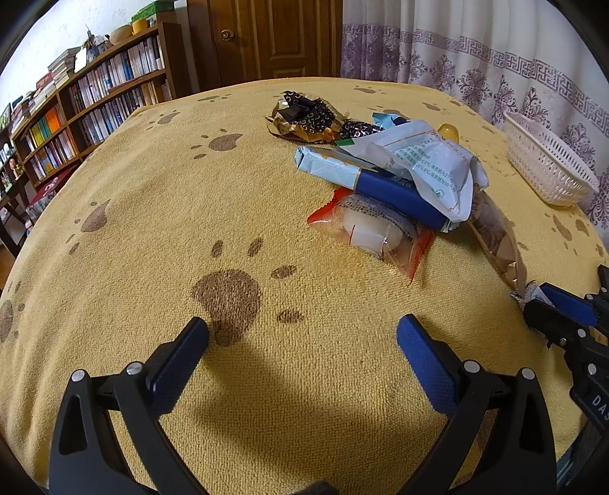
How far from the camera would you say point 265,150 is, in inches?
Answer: 8.6 inches.
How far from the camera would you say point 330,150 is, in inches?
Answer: 6.0 inches.
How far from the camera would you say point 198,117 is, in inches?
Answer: 11.5 inches.
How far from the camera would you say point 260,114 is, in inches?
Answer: 11.3 inches.
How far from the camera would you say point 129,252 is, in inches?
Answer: 5.5 inches.
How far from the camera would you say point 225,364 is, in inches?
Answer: 4.0 inches.
